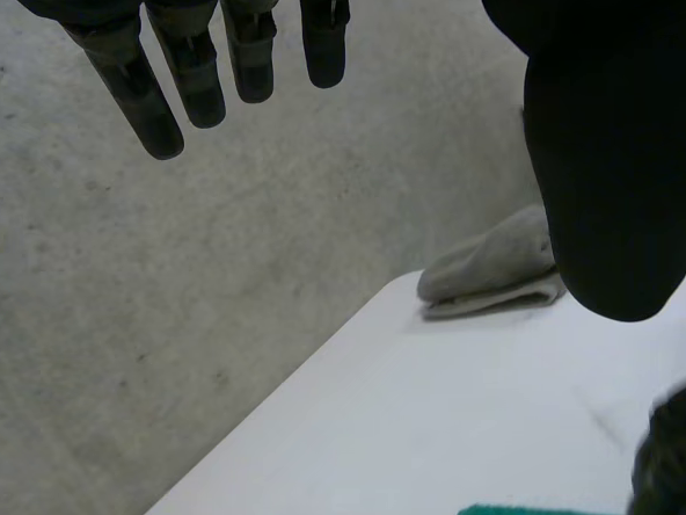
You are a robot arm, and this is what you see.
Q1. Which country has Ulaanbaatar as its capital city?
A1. Ulaanbaatar is the capital of Mongolia.

Q2. distance camera the grey cloth seen at column 495, row 269
A2. 579 mm

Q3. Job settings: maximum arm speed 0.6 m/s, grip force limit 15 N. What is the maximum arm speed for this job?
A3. 0.6 m/s

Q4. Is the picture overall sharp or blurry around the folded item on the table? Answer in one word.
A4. Blurry

Q5. Give an estimate of the distance between point column 24, row 202 and the grey cloth seen at column 495, row 269.
A5. 596 mm

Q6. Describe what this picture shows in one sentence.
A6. Black robotic fingers hang over a concrete floor and a white tabletop holding a folded grey cloth, with the edge of something green at the bottom.

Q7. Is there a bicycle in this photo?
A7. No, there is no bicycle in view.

Q8. Tell me the distance from the viewpoint to point column 435, row 24.
A8. 1303 mm

